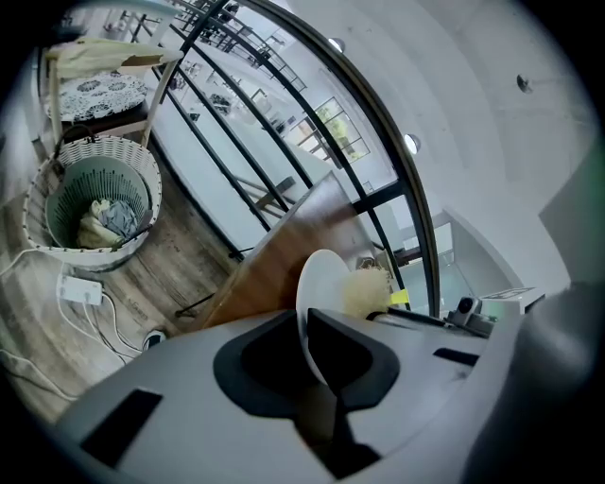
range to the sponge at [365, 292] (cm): 9.8
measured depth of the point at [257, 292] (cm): 9.9
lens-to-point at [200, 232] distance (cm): 73.7
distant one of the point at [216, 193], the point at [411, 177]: point at [216, 193]
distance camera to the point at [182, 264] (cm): 60.6
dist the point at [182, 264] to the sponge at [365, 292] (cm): 83.6
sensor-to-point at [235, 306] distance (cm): 8.9
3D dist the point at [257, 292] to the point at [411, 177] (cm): 63.8
